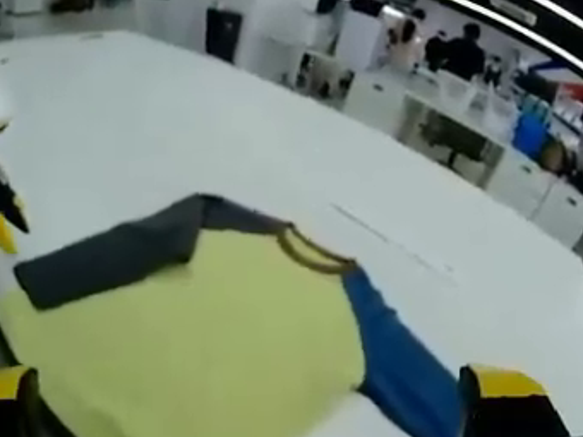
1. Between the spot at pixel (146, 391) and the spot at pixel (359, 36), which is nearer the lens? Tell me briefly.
The spot at pixel (146, 391) is closer.
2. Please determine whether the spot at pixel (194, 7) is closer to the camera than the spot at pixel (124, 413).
No.
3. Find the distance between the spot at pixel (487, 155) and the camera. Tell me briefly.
The camera is 8.8 feet from the spot at pixel (487, 155).
